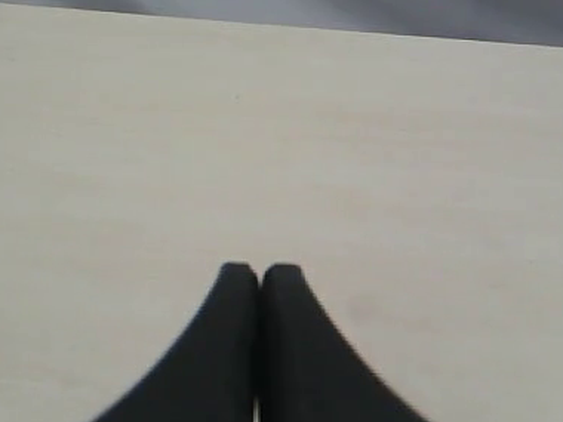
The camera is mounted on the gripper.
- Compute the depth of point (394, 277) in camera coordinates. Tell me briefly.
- I'd say 16.3 inches.
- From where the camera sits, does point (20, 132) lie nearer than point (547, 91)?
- Yep
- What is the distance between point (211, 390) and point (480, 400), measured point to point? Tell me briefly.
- I get 11.7 inches.
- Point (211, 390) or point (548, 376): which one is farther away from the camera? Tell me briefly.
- Point (548, 376) is deeper.
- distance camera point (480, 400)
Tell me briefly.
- Looks like 13.9 inches.
